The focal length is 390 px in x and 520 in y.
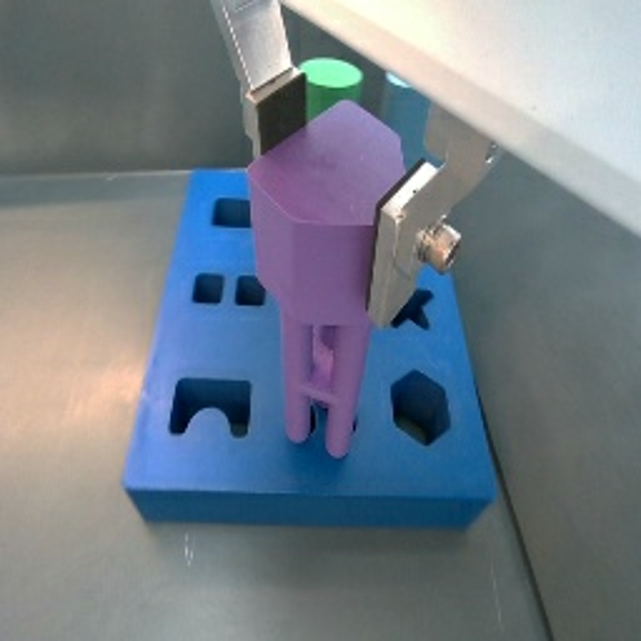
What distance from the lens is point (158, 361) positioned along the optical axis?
0.269 meters

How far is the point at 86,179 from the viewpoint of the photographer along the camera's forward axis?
427 millimetres

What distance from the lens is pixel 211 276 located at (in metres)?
0.311

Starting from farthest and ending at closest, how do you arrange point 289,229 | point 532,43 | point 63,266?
point 63,266, point 289,229, point 532,43

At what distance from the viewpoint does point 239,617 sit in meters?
0.245

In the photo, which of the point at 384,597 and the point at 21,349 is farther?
the point at 21,349

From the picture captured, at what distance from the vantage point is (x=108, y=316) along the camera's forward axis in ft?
1.132

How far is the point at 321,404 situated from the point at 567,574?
0.177 m

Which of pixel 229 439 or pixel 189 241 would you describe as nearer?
pixel 229 439

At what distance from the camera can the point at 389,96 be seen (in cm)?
27.6

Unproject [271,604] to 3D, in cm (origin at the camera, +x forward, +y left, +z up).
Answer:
(25.0, 2.7, -13.8)

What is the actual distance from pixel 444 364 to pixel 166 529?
21.4 cm

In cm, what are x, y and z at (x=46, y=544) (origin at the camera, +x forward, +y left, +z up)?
(25.7, 17.7, -11.2)

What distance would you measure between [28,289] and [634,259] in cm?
49.0

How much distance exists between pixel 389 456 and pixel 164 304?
18.2cm

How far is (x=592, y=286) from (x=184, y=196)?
1.252ft

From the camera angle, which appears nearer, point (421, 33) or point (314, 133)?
point (421, 33)

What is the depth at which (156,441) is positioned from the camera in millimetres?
243

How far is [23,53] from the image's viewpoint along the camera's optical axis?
1.212ft

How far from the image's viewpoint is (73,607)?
0.242 metres

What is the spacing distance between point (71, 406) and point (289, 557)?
7.51 inches

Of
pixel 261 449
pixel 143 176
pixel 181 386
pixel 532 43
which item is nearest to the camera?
pixel 532 43

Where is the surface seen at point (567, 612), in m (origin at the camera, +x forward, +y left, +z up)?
(0.243, -0.159, -0.137)
